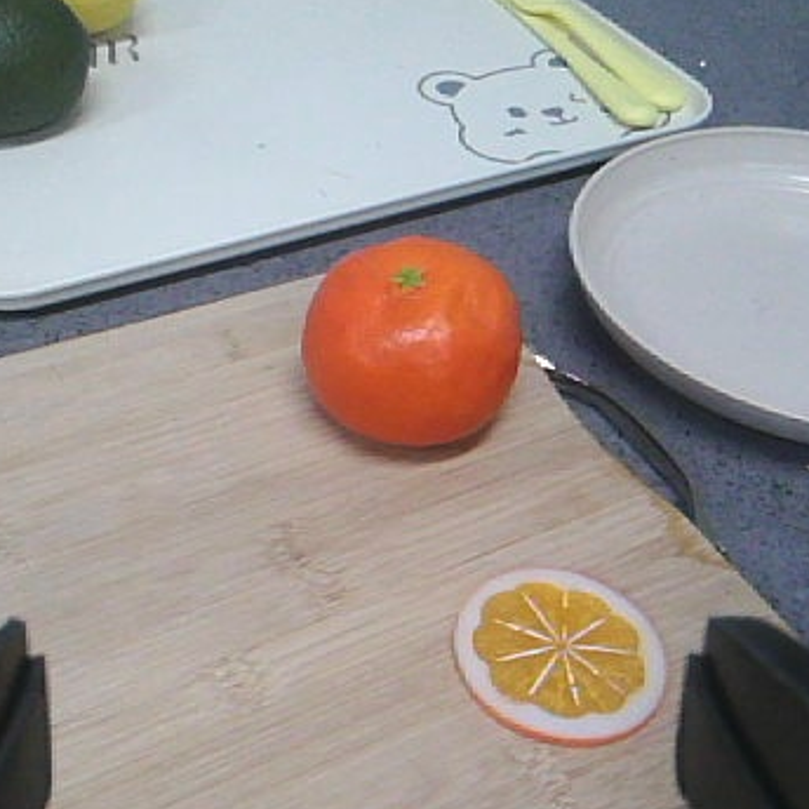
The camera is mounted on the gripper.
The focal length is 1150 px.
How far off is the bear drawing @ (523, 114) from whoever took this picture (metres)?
The bear drawing @ (523, 114) sits about 0.571 m away.

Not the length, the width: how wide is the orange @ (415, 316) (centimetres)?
Around 6.9 cm, I'd say.

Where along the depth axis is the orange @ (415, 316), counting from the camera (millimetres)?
Its depth is about 349 mm.

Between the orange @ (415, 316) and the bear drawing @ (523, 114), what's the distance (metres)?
The distance is about 0.260 m.

